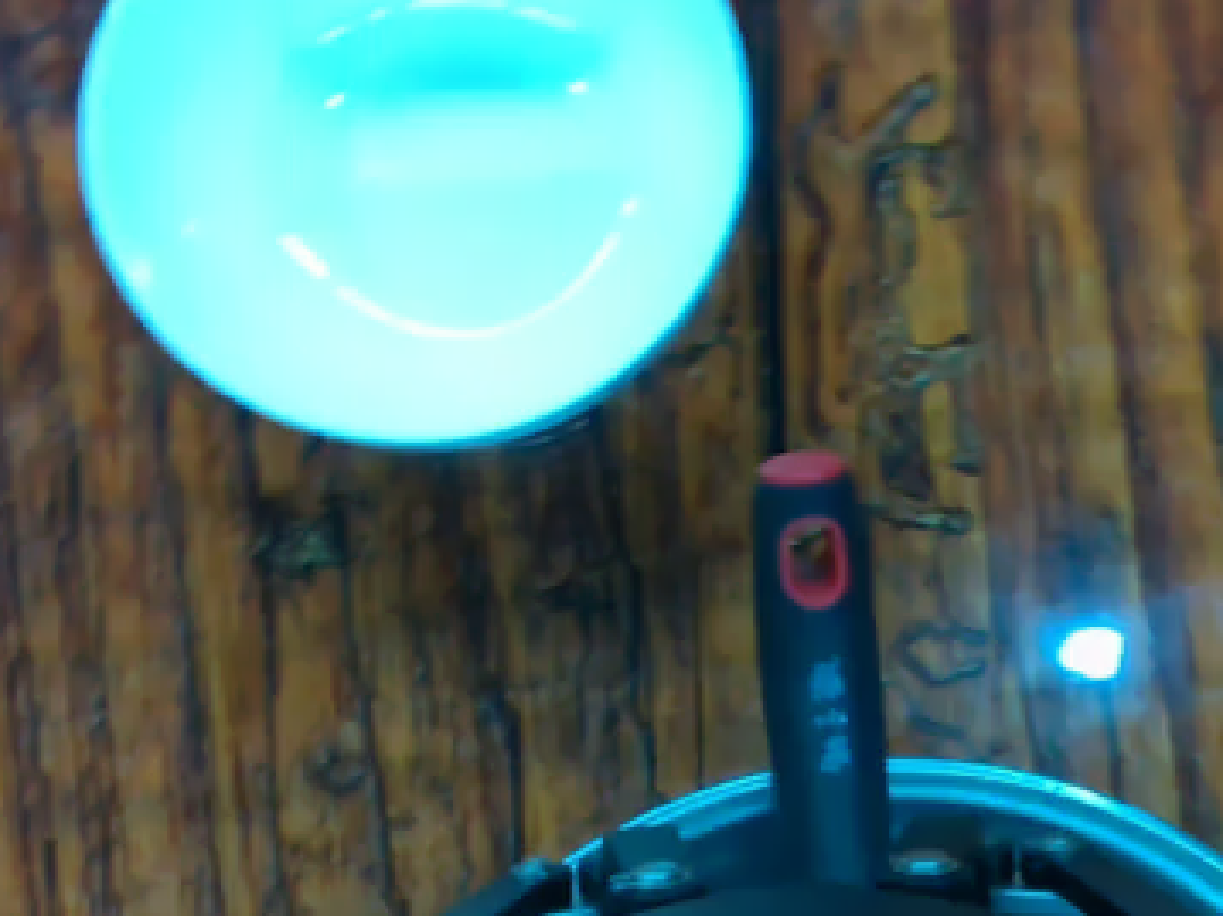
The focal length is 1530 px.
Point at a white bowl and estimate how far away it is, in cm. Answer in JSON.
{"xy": [420, 69], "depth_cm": 42.6}
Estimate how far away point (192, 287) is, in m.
0.374
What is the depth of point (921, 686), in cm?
43.4
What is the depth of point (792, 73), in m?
0.450
